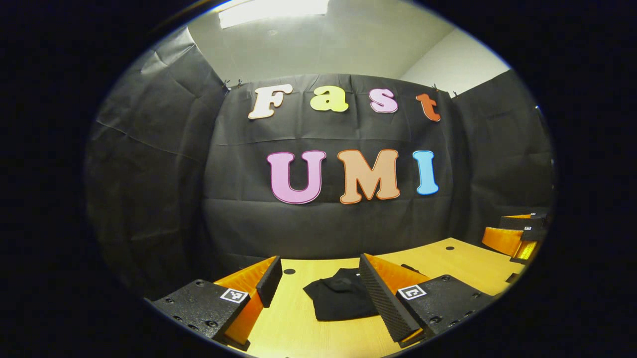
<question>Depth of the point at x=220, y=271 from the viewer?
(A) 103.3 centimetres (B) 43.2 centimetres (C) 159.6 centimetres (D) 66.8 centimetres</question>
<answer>D</answer>
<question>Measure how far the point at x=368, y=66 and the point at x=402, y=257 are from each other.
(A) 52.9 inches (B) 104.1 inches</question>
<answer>B</answer>
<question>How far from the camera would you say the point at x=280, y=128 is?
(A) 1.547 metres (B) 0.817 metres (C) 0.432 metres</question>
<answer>B</answer>
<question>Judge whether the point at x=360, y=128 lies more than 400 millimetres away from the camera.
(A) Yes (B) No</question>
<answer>A</answer>
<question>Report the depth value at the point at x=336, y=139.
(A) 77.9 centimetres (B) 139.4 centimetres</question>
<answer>A</answer>
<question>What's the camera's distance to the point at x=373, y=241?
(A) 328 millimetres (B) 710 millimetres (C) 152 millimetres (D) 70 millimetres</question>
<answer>B</answer>
